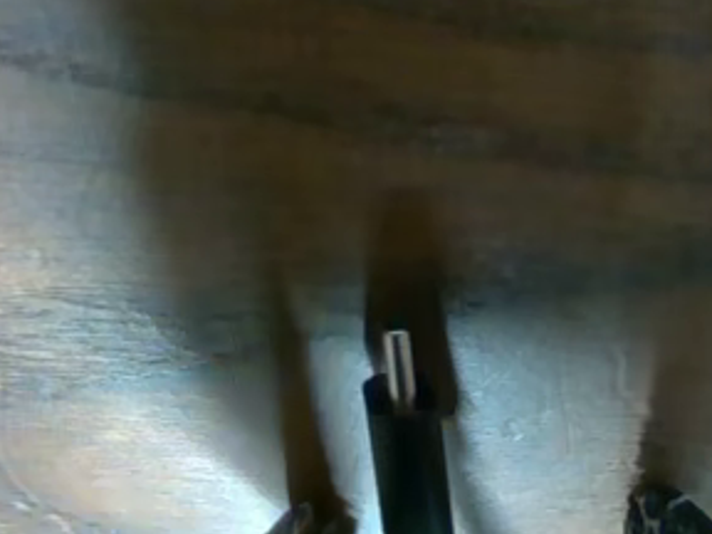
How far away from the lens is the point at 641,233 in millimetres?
71

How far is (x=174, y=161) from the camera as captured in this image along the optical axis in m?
0.072

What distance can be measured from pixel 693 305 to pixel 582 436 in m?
0.020

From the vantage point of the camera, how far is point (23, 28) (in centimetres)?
6.7

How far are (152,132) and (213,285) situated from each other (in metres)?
0.016

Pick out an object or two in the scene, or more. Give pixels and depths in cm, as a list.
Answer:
- charger [414,483]: 7.6 cm

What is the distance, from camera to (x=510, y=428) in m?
0.086

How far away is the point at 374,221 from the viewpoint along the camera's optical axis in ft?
0.241

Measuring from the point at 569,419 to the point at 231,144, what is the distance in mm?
45

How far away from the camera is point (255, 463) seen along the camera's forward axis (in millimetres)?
92

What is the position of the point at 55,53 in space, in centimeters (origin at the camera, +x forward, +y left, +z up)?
(6.8, 2.4, 1.7)

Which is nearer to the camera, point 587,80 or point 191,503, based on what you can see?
point 587,80

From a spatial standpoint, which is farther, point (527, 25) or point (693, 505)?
point (693, 505)

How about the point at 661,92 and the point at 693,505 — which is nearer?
the point at 661,92

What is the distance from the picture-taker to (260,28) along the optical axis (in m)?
0.065

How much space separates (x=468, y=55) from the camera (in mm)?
64

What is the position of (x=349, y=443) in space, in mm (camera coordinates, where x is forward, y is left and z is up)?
(89, 0, -19)
